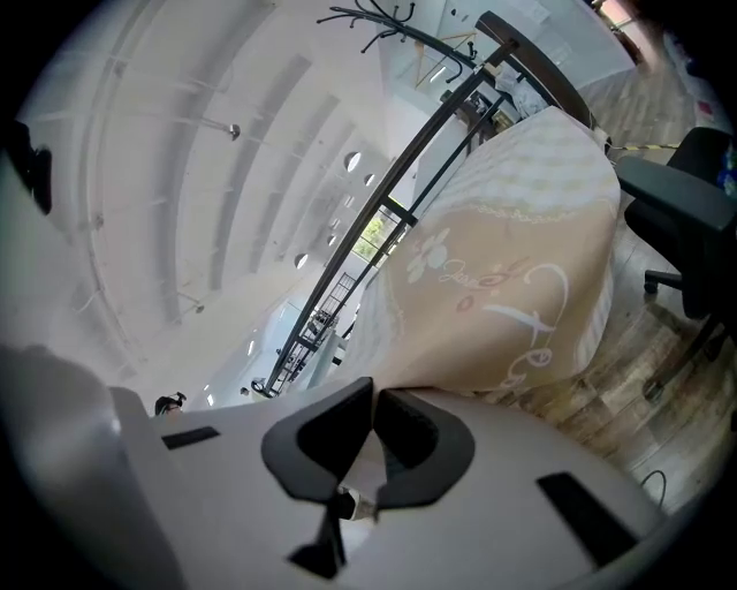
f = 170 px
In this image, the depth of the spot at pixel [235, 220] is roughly 3.06 m.
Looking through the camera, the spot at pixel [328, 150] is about 3.89 m away.
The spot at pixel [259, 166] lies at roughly 2.72 m from the camera.
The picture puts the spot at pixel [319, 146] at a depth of 3.58 m.
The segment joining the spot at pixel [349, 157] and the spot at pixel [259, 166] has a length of 1.94 m.
